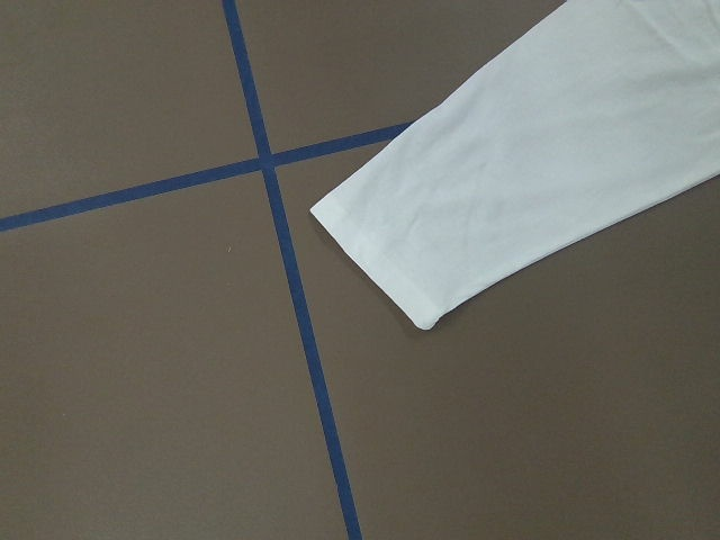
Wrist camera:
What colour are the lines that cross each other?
The crossing lines are dark blue.
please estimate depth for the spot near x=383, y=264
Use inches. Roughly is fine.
16 inches
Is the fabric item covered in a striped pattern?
No, it is plain.
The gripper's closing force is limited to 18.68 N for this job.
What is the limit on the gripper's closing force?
18.68 N
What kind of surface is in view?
It is a flat brown surface marked with crossing lines.
